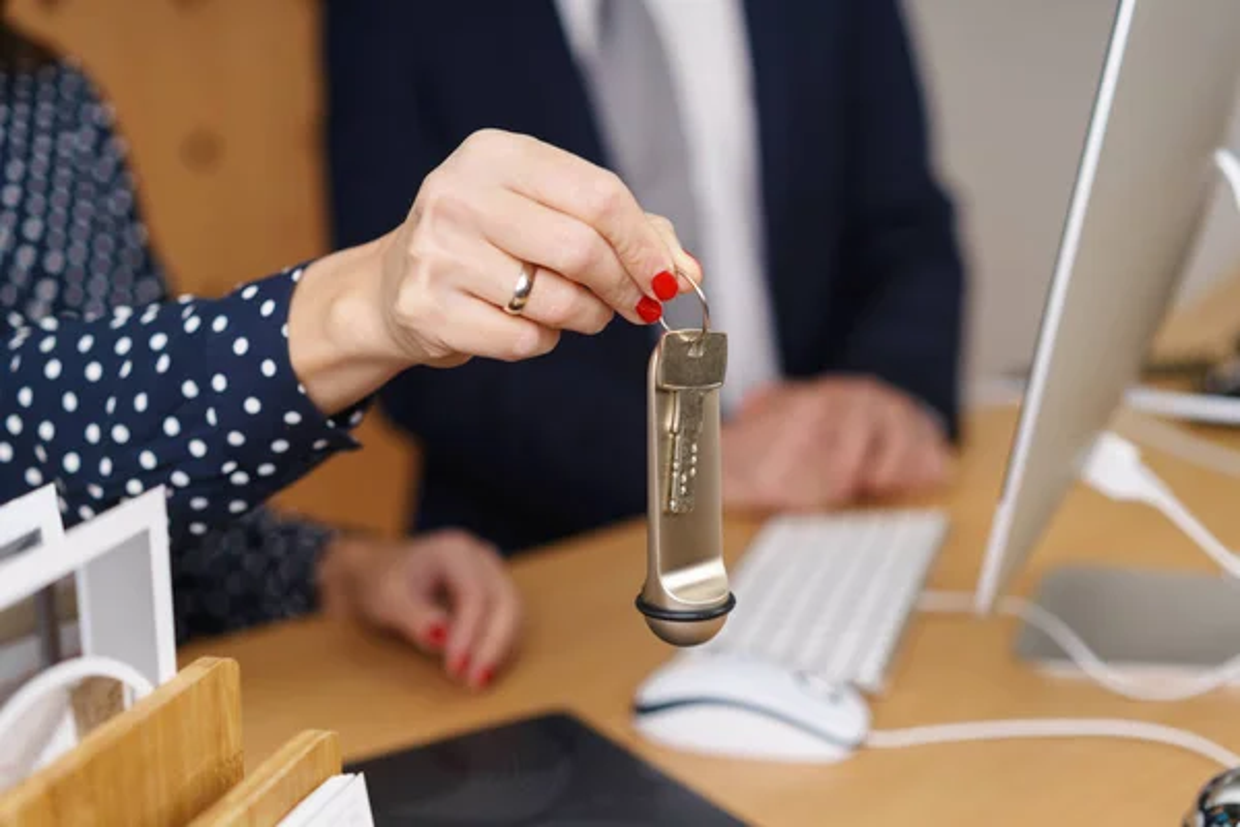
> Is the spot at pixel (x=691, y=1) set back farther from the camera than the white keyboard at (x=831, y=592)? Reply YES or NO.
YES.
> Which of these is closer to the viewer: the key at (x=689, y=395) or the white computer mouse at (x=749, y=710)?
key
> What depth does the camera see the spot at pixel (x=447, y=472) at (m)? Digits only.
1.378
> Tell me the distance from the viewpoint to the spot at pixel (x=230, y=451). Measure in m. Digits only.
0.765
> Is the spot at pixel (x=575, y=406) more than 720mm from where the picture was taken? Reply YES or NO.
YES.
